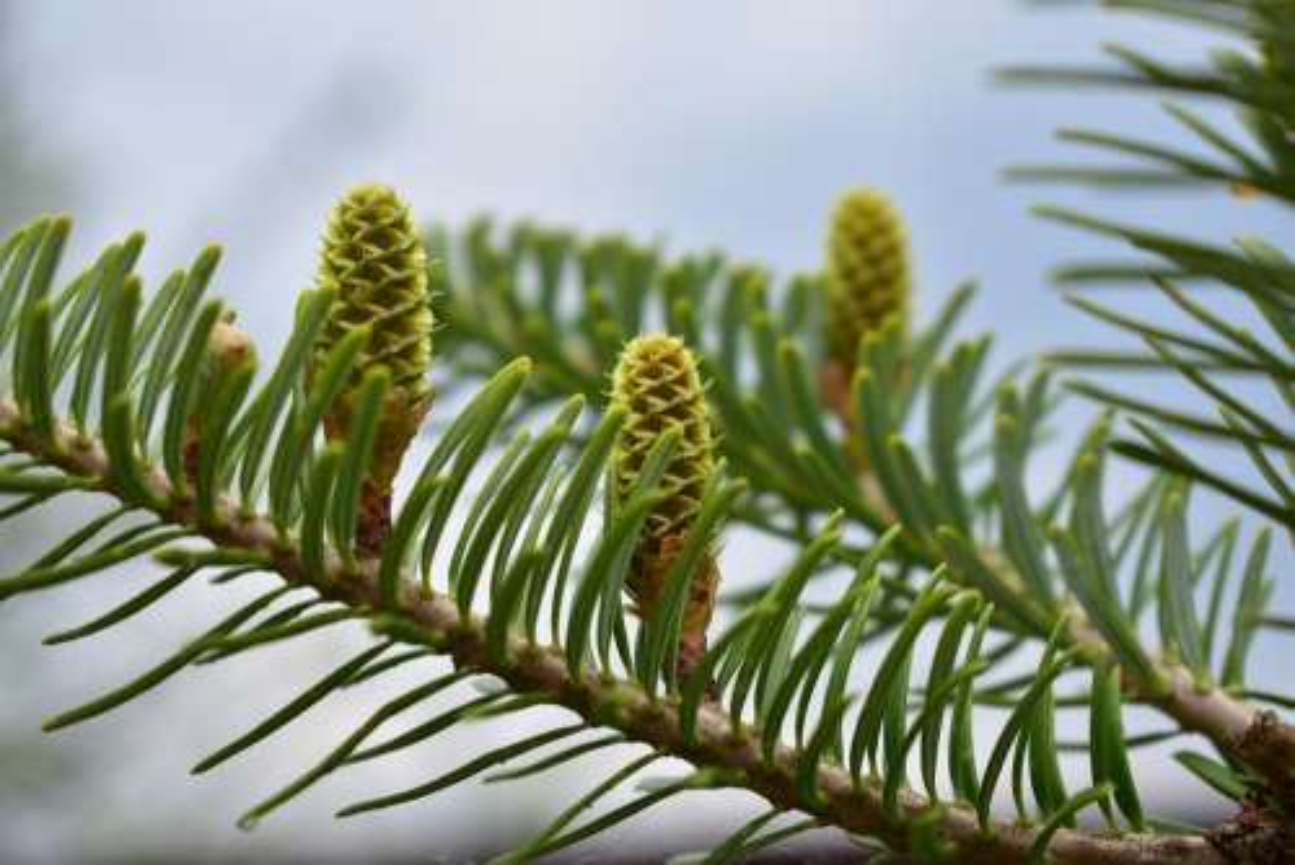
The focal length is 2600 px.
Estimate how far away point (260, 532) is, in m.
0.265
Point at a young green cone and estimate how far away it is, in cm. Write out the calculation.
Position in the image: (394, 327)
Edges: (374, 185), (379, 547)
Size in the image = sqrt((379 - 374)^2 + (547 - 185)^2) = 362 px
Real size ≈ 3.7 cm
Depth = focal length * real size / size in the image = 2600 * 3.7 / 362 = 26.6 cm
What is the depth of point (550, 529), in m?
0.261
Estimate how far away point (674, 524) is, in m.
0.273
